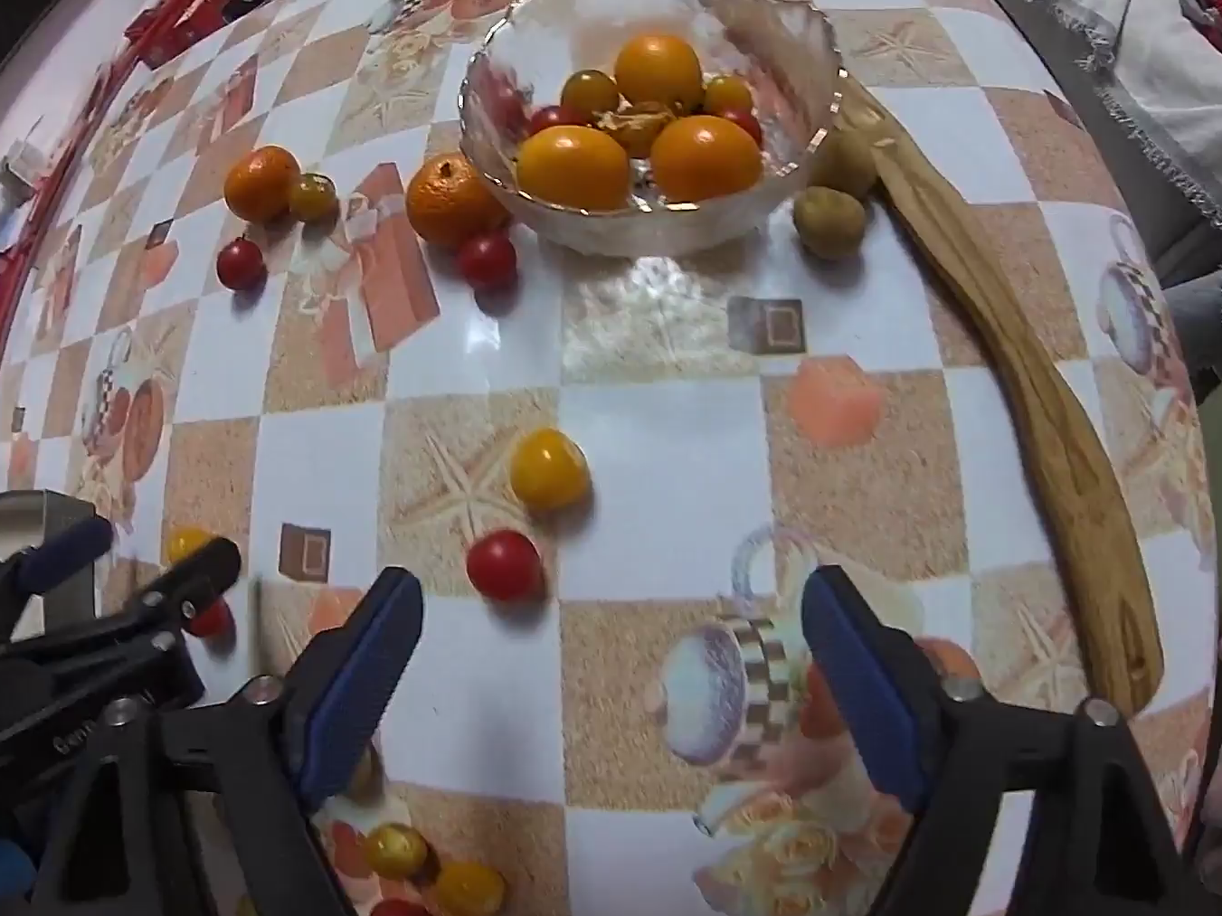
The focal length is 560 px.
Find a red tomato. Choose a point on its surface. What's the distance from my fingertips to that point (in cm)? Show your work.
Where the fingertips would meet: pixel (614, 580), depth ~ 12.9 cm
Red tomato: pixel (506, 571), depth ~ 14.6 cm
Ahead = object depth - fingertip depth = 14.6 - 12.9 = 1.7 cm
Right of the fingertips ~ -2.9 cm
Down from the fingertips ~ 0.3 cm
Straight-line distance = sqrt(ahead**2 + right**2 + down**2) = sqrt(1.7**2 + (-2.9)**2 + 0.3**2) = 3.4 cm
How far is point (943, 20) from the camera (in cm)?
18.7
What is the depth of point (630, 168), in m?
0.183
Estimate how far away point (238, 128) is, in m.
0.255
